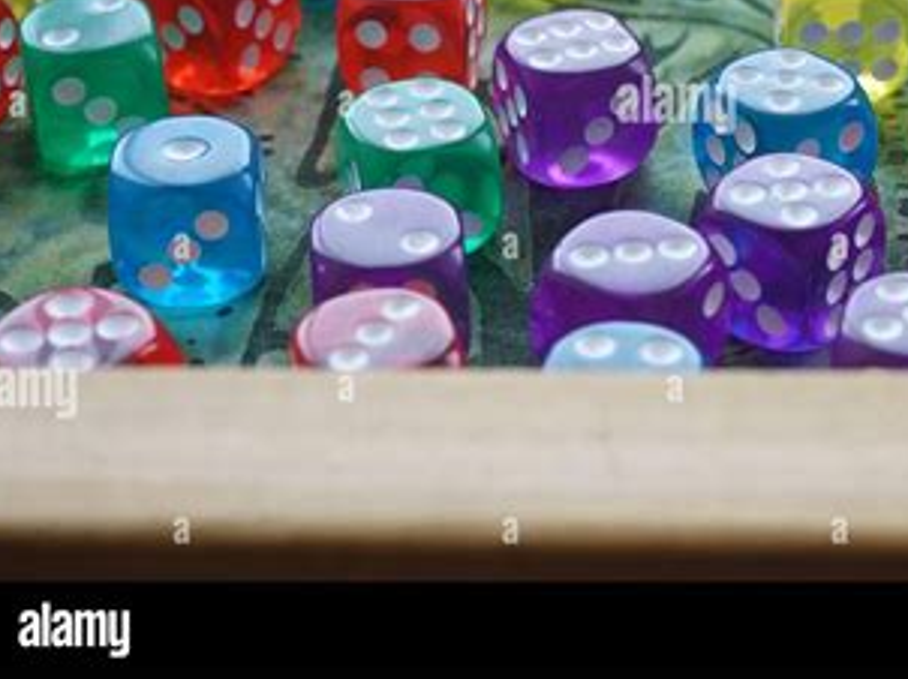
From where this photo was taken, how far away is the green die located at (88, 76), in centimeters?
Approx. 39.2 centimeters.
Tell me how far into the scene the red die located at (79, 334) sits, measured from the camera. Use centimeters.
Approx. 34.3 centimeters.
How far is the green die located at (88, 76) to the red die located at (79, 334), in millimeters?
Approx. 56 millimeters.
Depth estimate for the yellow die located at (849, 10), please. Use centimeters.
Approx. 40.5 centimeters.
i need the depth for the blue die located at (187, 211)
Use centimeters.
Approx. 36.8 centimeters.
